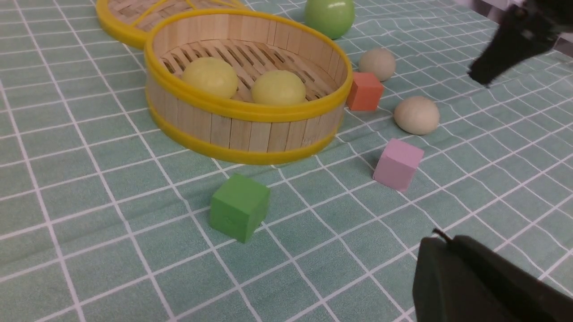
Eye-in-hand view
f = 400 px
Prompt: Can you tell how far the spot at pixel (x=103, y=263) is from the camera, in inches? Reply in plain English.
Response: Relative to the camera, the spot at pixel (x=103, y=263) sits at a depth of 11.1 inches.

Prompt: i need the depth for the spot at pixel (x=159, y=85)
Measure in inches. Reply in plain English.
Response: The distance between the lens and the spot at pixel (x=159, y=85) is 14.8 inches.

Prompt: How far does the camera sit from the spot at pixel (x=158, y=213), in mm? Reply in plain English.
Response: From the viewpoint of this photo, the spot at pixel (x=158, y=213) is 325 millimeters away.

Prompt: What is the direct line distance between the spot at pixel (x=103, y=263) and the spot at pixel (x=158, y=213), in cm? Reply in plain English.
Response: Between the spot at pixel (x=103, y=263) and the spot at pixel (x=158, y=213), the distance is 5.7 centimeters.

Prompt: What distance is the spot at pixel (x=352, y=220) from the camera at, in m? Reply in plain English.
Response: The depth of the spot at pixel (x=352, y=220) is 0.363 meters.

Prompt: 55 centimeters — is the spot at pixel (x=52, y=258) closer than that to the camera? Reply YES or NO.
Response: YES.

